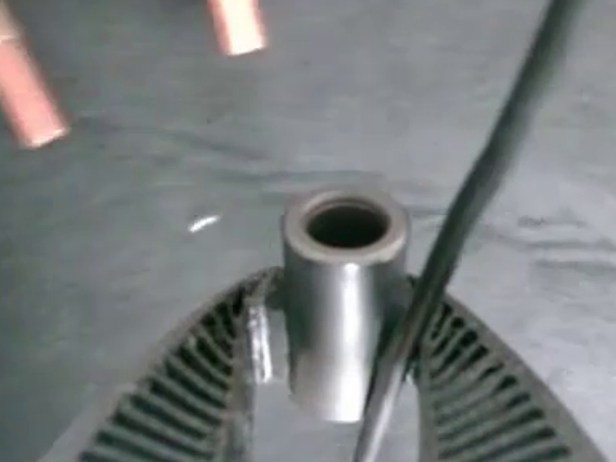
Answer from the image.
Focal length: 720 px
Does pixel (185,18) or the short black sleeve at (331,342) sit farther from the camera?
That would be pixel (185,18).
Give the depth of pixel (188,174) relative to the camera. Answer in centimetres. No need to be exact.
Roughly 22 centimetres.
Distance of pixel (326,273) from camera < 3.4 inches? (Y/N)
N
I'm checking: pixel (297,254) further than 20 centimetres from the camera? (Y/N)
N
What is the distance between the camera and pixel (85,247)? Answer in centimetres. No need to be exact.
It's roughly 23 centimetres from the lens.
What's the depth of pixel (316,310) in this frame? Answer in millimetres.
Somewhere near 114 millimetres.
